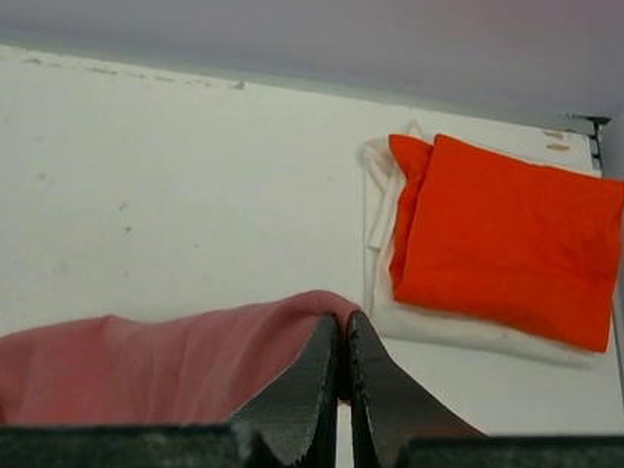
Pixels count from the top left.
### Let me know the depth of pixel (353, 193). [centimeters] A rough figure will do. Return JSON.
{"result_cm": 67}

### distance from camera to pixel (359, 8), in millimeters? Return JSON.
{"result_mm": 632}

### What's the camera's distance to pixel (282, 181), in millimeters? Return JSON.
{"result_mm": 663}

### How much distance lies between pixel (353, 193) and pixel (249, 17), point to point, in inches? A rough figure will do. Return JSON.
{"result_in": 9}

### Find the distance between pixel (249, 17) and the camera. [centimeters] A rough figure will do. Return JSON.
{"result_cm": 66}

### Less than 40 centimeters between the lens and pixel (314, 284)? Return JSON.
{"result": false}

